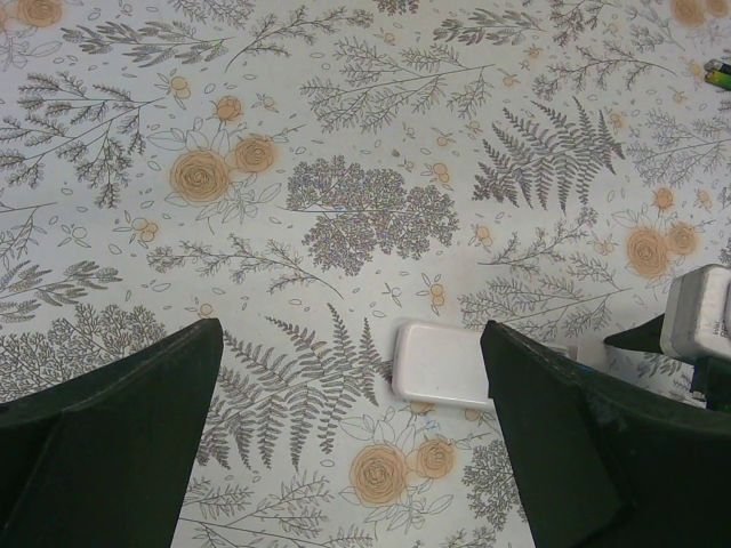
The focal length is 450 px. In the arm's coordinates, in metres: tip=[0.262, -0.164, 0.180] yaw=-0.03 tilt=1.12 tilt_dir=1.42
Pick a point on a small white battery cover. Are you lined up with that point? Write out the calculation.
Small white battery cover: pixel (438, 360)
Spot straight below the gripper: (296, 356)
Offset right in the image ≈ 0.095 m
Offset up in the image ≈ -0.002 m
Image right, in the arm's axes = (cos(yaw), sin(yaw)) = (cos(-0.03), sin(-0.03)) = (1.000, -0.030)
Image up, in the arm's axes = (-sin(yaw), cos(yaw)) = (0.030, 1.000)
Move = offset right × image right + offset up × image up = 0.095 × (1.000, -0.030) + (-0.002) × (0.030, 1.000) = (0.095, -0.005) m
Goal = tip + move = (0.262, -0.164) + (0.095, -0.005) = (0.357, -0.169) m
Length of the move = √(0.095² + (-0.005)²) = 0.095 m
Lined up (within 0.02 m)? 0.095 ≥ 0.02, so no
